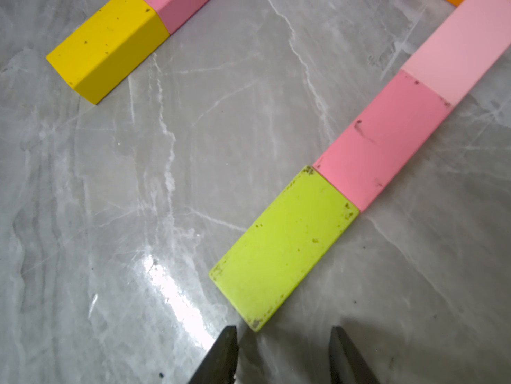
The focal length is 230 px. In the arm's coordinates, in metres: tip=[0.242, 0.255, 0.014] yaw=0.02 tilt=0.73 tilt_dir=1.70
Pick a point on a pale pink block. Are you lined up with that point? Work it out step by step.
Pale pink block: at (467, 51)
Going straight down, the gripper lands at: (286, 336)
Error right in the picture ≈ 0.084 m
Error up in the picture ≈ 0.116 m
Picture right, in the arm's axes = (cos(yaw), sin(yaw)) = (cos(0.02), sin(0.02)) = (1.000, 0.020)
Picture up, in the arm's axes = (-sin(yaw), cos(yaw)) = (-0.020, 1.000)
Move = error right · picture right + error up · picture up = 0.084 · (1.000, 0.020) + 0.116 · (-0.020, 1.000) = (0.082, 0.118) m
New position = tip + move = (0.242, 0.255) + (0.082, 0.118) = (0.324, 0.373) m
Distance to move = √(0.082² + 0.118²) = 0.144 m
Lined up (within 0.02 m)? 0.144 ≥ 0.02, so no
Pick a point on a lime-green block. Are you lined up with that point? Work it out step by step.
Lime-green block: at (285, 248)
Going straight down, the gripper lands at: (286, 336)
Error right in the picture ≈ 0.002 m
Error up in the picture ≈ 0.034 m
Picture right, in the arm's axes = (cos(yaw), sin(yaw)) = (cos(0.02), sin(0.02)) = (1.000, 0.020)
Picture up, in the arm's axes = (-sin(yaw), cos(yaw)) = (-0.020, 1.000)
Move = error right · picture right + error up · picture up = 0.002 · (1.000, 0.020) + 0.034 · (-0.020, 1.000) = (0.001, 0.034) m
New position = tip + move = (0.242, 0.255) + (0.001, 0.034) = (0.243, 0.289) m
Distance to move = √(0.001² + 0.034²) = 0.034 m
Lined up (within 0.02 m)? 0.034 ≥ 0.02, so no
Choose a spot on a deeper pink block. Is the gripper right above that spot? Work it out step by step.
Deeper pink block: at (384, 140)
Going straight down, the gripper lands at: (286, 336)
Error right in the picture ≈ 0.045 m
Error up in the picture ≈ 0.076 m
Picture right, in the arm's axes = (cos(yaw), sin(yaw)) = (cos(0.02), sin(0.02)) = (1.000, 0.020)
Picture up, in the arm's axes = (-sin(yaw), cos(yaw)) = (-0.020, 1.000)
Move = error right · picture right + error up · picture up = 0.045 · (1.000, 0.020) + 0.076 · (-0.020, 1.000) = (0.043, 0.077) m
New position = tip + move = (0.242, 0.255) + (0.043, 0.077) = (0.285, 0.332) m
Distance to move = √(0.043² + 0.077²) = 0.088 m
Lined up (within 0.02 m)? 0.088 ≥ 0.02, so no
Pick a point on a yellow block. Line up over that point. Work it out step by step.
Yellow block: at (107, 46)
Going straight down, the gripper lands at: (286, 336)
Error right in the picture ≈ -0.096 m
Error up in the picture ≈ 0.136 m
Picture right, in the arm's axes = (cos(yaw), sin(yaw)) = (cos(0.02), sin(0.02)) = (1.000, 0.020)
Picture up, in the arm's axes = (-sin(yaw), cos(yaw)) = (-0.020, 1.000)
Move = error right · picture right + error up · picture up = -0.096 · (1.000, 0.020) + 0.136 · (-0.020, 1.000) = (-0.099, 0.134) m
New position = tip + move = (0.242, 0.255) + (-0.099, 0.134) = (0.143, 0.389) m
Distance to move = √((-0.099)² + 0.134²) = 0.167 m
Lined up before moving (within 0.02 m)? 0.167 ≥ 0.02, so no
